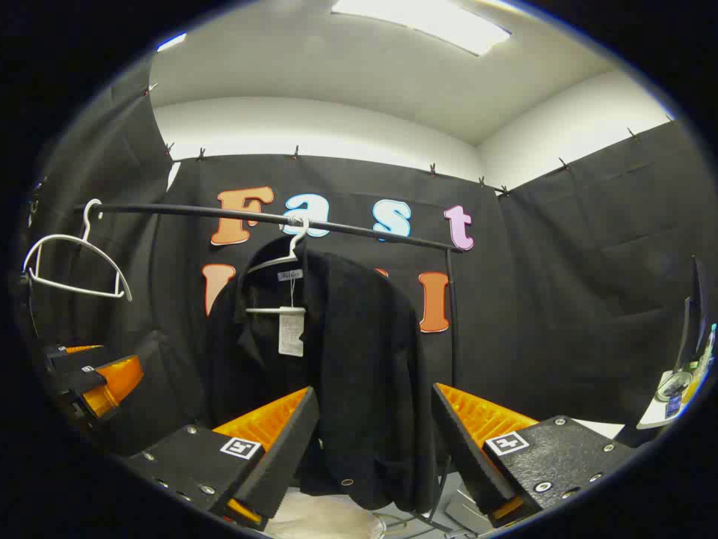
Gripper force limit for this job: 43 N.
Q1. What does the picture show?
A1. A black jacket hangs on a clothes rack in front of black curtains with colourful letters, with orange and black gripper fingers in the foreground.

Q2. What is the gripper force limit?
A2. 43 N

Q3. Let me know whether the jacket at (352, 359) is farther from the camera than 810 millimetres.
A3. no

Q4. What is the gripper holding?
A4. The gripper doesn't appear to be holding anything; its jaws are open in front of the hanging garment.

